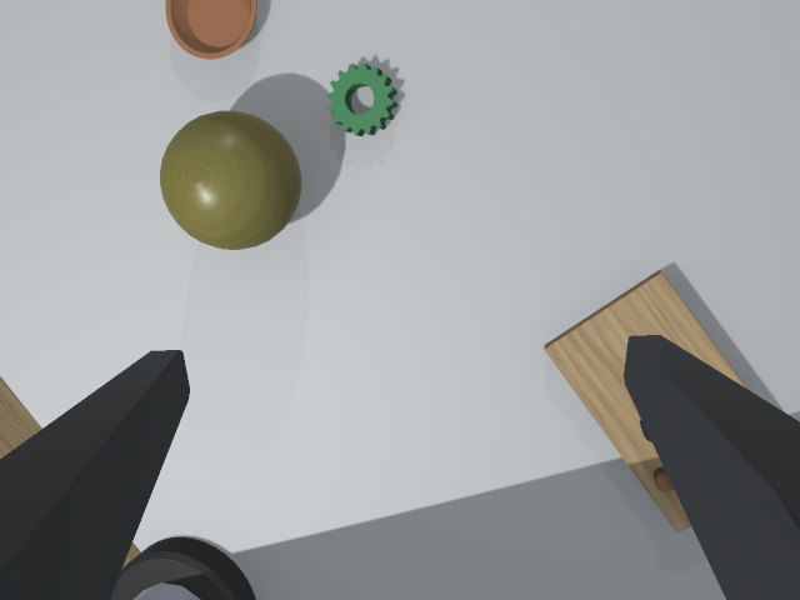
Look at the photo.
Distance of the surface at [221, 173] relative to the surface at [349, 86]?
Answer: 82 mm.
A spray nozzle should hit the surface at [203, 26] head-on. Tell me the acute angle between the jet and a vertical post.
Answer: 0 deg.
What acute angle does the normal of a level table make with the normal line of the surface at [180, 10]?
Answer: 56 deg.
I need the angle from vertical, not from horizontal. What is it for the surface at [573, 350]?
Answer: 90 deg.
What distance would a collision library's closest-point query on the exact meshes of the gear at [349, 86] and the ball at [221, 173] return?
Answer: 25 mm.
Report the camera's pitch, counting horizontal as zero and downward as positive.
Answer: 74 deg.
